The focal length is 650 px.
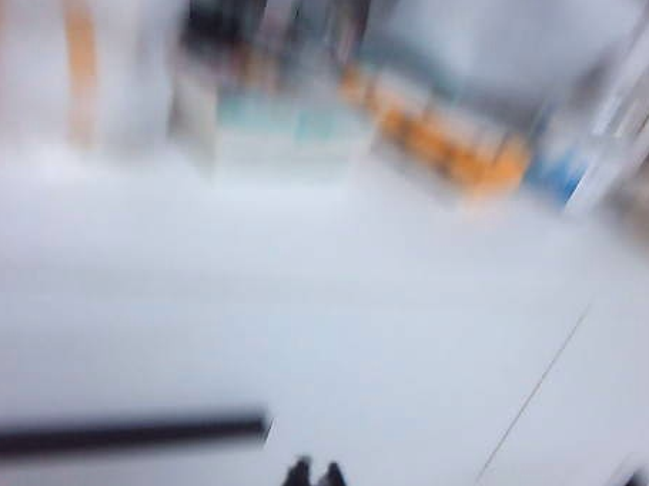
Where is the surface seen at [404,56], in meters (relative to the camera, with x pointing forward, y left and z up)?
(0.653, -0.082, 0.192)

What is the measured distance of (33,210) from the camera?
1.073 ft

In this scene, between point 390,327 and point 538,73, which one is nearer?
point 390,327

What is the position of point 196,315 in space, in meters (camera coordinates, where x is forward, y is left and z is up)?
(0.347, 0.067, -0.038)

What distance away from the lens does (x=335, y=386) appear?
42.2 centimetres

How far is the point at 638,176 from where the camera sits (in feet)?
1.84

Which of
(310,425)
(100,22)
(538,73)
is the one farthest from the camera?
(538,73)

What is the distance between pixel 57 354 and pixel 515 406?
0.34 meters

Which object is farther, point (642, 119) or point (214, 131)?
point (642, 119)

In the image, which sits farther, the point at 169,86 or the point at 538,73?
the point at 538,73

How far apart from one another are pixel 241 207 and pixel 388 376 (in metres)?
0.15

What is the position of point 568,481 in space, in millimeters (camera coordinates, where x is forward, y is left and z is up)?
(625, -238, -233)

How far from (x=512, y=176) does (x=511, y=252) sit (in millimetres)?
78

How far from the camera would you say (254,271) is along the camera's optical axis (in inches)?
13.55

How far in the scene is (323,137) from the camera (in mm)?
427

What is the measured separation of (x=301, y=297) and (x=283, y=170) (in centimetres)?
10.1

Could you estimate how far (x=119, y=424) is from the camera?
37.4cm

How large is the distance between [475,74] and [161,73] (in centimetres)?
39.7

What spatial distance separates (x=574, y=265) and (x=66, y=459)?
364 millimetres

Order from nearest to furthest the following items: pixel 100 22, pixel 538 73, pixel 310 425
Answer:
pixel 100 22, pixel 310 425, pixel 538 73

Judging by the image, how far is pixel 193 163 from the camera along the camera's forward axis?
1.325 ft

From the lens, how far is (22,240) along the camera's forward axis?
1.005ft

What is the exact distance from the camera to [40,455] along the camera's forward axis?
0.35 m
